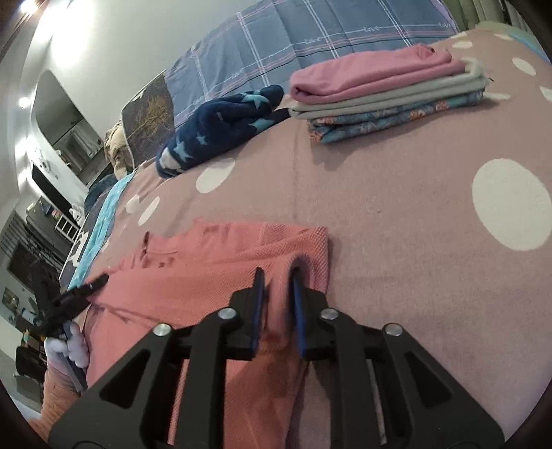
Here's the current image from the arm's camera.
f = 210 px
What's the extra depth of the spot at (x=151, y=97) beyond the spot at (x=113, y=195)? Answer in a sentence. The spot at (x=151, y=97) sits 25.4 centimeters further back.
What depth does the camera see the spot at (x=136, y=199) at? Answer in a sentence. It's 61.9 centimeters away.
How far off is the spot at (x=113, y=195) from the spot at (x=326, y=276)? Tell me briefly. Straight line: 93.5 centimeters.
